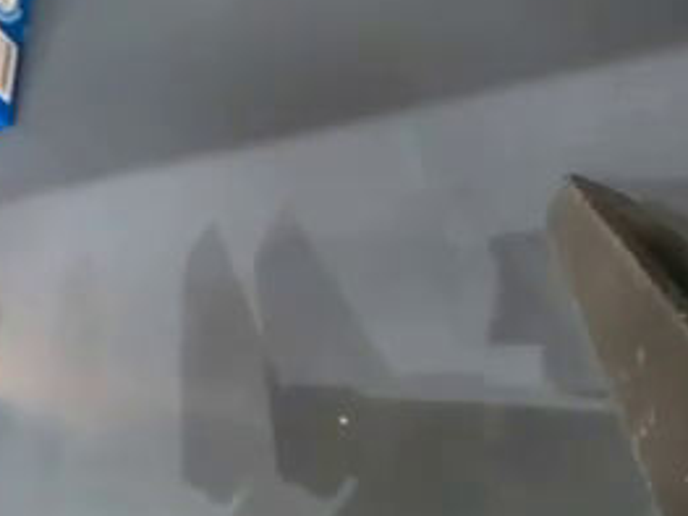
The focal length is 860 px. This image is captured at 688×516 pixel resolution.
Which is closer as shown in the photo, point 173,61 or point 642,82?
point 642,82

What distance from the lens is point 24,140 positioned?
26.7 centimetres

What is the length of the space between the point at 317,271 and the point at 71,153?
0.094 meters

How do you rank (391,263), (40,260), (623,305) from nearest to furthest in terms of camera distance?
(623,305) < (391,263) < (40,260)

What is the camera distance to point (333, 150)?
0.233 m

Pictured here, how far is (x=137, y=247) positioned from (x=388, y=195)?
72 millimetres

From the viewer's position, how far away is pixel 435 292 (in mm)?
211

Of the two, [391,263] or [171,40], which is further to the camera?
[171,40]

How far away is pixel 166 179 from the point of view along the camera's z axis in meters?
0.245

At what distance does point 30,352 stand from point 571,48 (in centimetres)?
16.5

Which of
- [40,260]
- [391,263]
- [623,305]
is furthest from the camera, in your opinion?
[40,260]

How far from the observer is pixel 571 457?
190 millimetres

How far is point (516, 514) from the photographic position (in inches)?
7.39

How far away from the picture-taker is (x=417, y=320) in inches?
8.25

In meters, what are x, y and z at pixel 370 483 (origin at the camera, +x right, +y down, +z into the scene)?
(0.005, 0.051, 0.198)

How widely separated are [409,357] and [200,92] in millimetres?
104

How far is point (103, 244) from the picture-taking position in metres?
0.243

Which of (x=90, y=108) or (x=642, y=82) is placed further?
(x=90, y=108)

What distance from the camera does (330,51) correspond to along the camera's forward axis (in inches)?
9.67

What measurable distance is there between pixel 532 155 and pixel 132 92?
121 mm

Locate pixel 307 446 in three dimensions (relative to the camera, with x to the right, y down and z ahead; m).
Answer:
(-0.009, 0.044, 0.204)

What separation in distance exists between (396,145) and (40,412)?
121mm

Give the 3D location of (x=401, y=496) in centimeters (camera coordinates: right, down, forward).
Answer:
(1.2, 5.2, 19.5)
